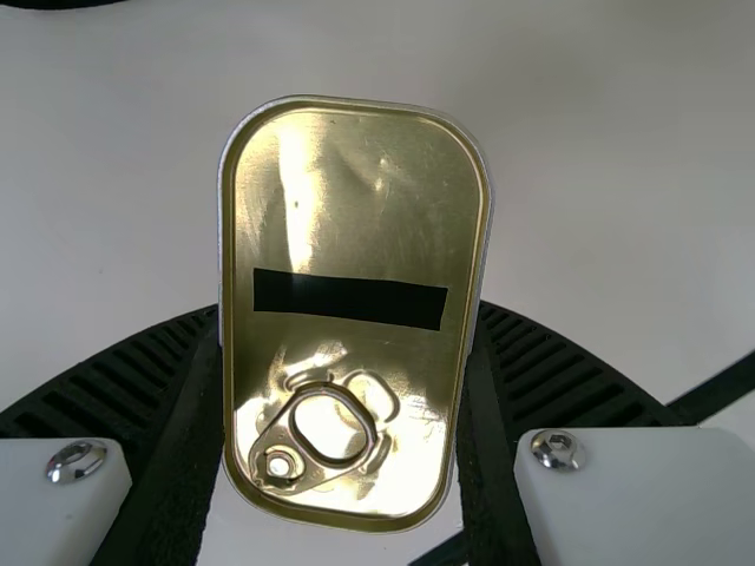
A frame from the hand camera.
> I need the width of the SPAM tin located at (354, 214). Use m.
about 0.054 meters
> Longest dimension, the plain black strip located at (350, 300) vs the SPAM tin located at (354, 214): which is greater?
the SPAM tin
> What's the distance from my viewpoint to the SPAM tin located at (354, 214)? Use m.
about 0.094 meters
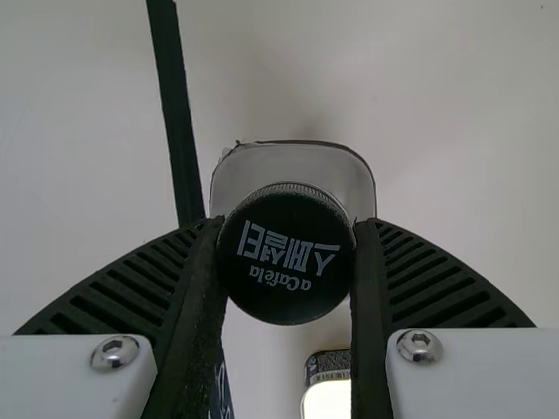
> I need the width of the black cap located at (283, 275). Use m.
about 0.037 meters
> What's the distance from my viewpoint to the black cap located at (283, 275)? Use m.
about 0.106 meters
